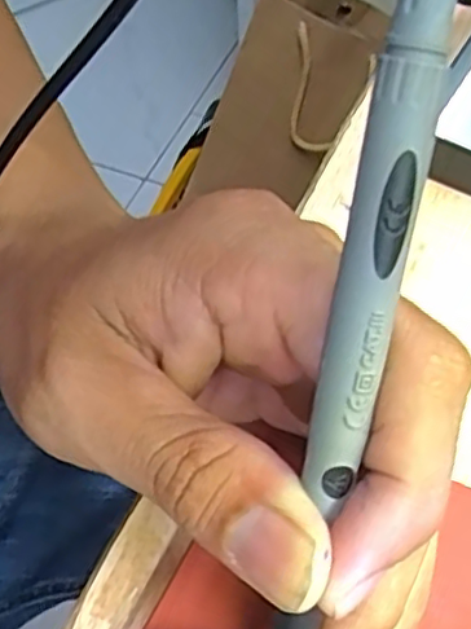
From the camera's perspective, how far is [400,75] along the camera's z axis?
4.12 inches

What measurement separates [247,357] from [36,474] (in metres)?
0.29

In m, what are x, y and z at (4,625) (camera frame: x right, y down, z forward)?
(-0.129, 0.174, 0.425)

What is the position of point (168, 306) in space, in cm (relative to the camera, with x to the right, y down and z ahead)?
(-1.2, -0.1, 14.4)

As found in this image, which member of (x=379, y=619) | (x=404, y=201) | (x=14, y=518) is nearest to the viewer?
(x=404, y=201)

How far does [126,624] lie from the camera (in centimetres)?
17.5

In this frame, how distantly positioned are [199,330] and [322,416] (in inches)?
1.27

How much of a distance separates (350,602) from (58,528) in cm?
31.5

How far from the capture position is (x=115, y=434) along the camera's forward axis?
0.464ft

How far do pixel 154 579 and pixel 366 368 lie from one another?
9.4 cm

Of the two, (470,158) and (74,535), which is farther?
(74,535)

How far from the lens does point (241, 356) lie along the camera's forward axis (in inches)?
5.81

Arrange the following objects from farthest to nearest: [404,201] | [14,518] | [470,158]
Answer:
[14,518] > [470,158] > [404,201]

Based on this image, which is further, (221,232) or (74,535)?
(74,535)

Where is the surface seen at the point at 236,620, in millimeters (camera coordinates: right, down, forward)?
(0, 69, 167)

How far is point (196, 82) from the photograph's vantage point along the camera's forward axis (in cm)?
134.8

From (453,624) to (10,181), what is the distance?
0.511ft

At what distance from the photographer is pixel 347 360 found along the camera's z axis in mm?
118

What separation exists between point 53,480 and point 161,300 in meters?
0.29

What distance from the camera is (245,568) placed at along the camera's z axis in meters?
0.13

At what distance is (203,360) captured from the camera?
150mm

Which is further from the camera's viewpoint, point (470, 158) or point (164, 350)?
point (470, 158)

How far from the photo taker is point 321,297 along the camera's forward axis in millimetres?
129
